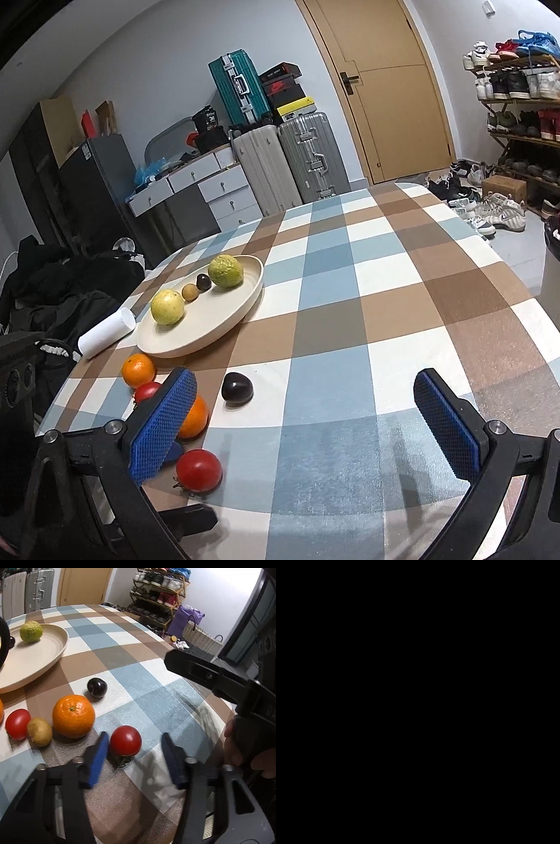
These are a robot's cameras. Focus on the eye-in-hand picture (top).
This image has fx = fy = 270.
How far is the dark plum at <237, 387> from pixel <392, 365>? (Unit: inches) 4.6 inches.
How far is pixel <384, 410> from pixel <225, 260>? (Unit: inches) 10.7 inches.
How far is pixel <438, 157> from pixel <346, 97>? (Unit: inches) 38.9 inches.
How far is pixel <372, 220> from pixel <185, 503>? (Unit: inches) 16.8 inches.
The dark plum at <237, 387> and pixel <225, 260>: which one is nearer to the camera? The dark plum at <237, 387>.
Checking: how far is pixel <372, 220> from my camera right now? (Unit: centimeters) 39.5 centimeters.
